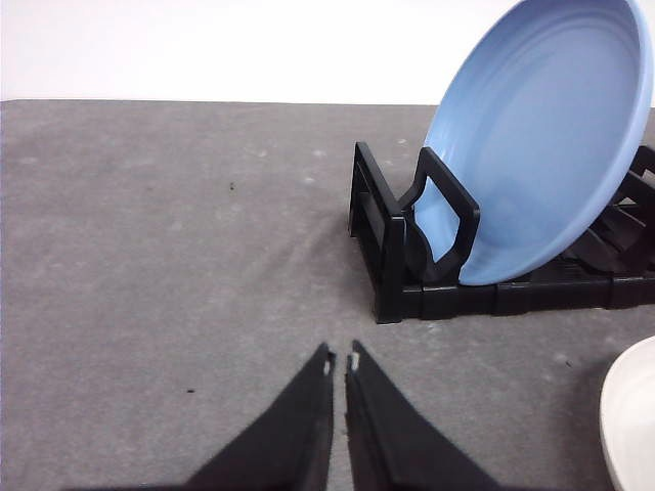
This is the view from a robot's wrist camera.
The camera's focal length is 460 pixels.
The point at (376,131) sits 0.616 m from the camera.
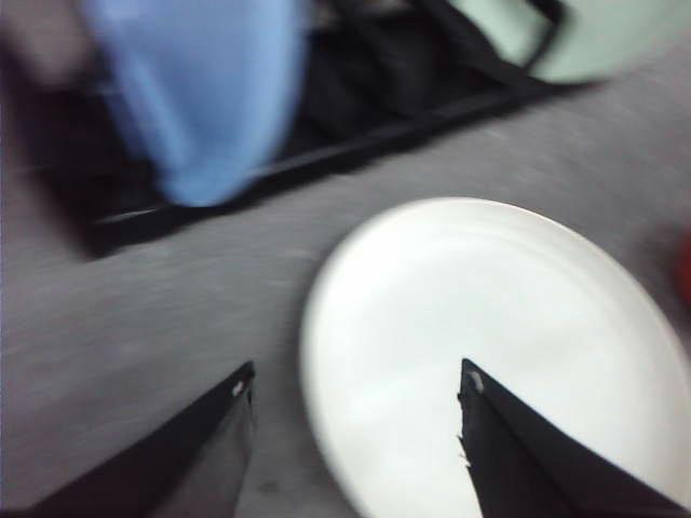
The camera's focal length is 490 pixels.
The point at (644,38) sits 0.326 m from the camera.
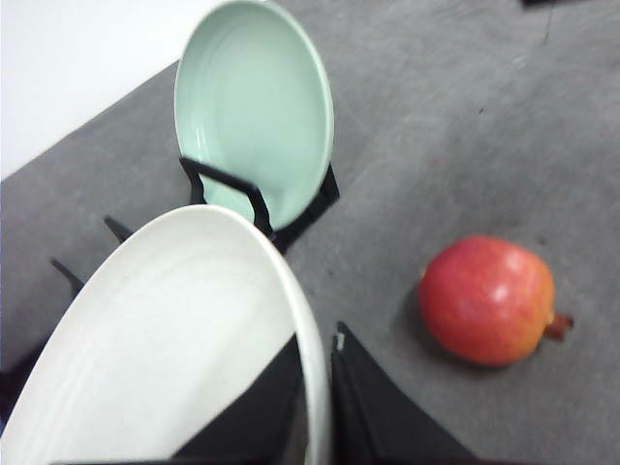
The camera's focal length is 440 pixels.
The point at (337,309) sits 0.353 m from the camera.
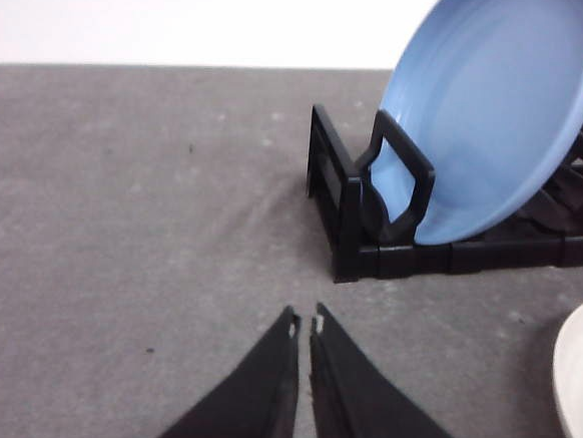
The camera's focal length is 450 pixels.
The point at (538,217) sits 0.337 m from the camera.
